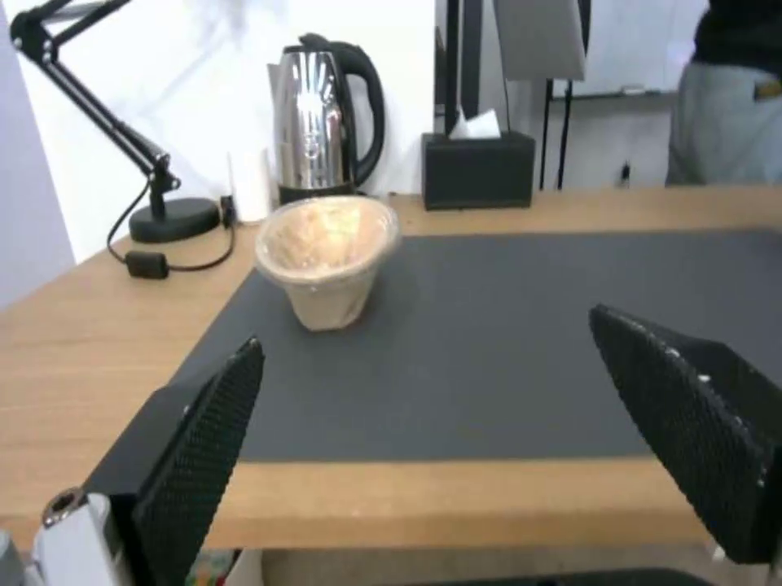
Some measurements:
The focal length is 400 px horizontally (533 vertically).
Measured end to end, the black tissue box is approximately 20 cm.
The distance of the black tissue box @ (481, 172) from the bowl @ (322, 247) is about 37 cm.
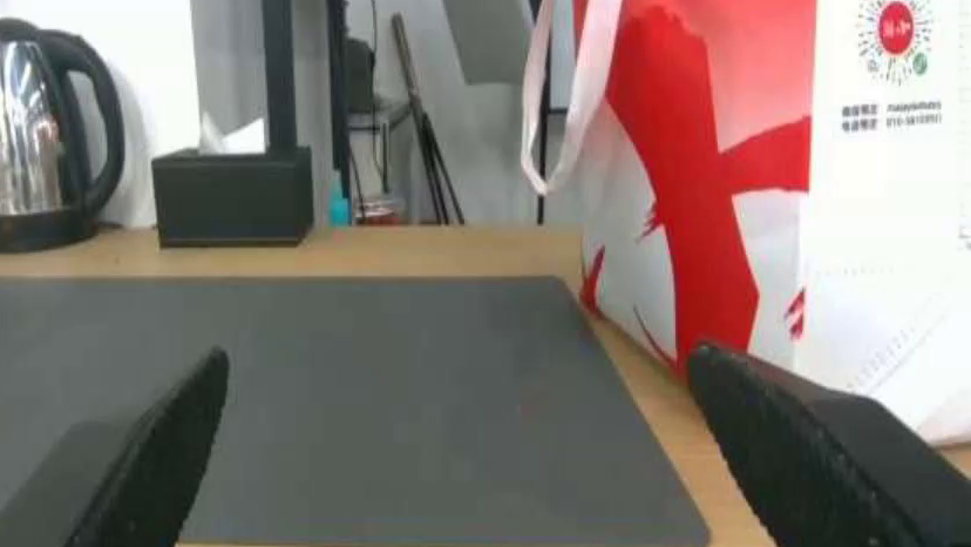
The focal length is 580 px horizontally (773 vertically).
The distance of the black tissue box @ (215, 200) from the bag @ (766, 144) is about 67 cm.
